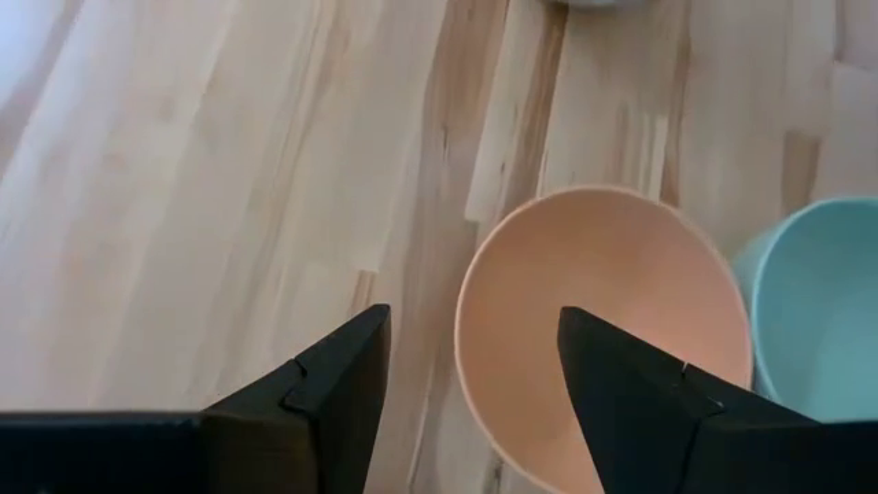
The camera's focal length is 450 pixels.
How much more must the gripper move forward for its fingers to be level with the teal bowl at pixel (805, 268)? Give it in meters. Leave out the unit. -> 0.159
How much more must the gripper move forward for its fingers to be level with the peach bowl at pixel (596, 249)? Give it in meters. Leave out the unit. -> 0.151
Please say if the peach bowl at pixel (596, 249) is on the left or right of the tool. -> right
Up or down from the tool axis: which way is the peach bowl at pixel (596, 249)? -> down
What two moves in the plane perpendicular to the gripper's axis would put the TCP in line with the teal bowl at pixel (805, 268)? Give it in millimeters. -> right 217; down 49
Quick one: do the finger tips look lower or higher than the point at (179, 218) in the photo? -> lower
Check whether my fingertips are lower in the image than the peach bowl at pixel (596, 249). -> yes
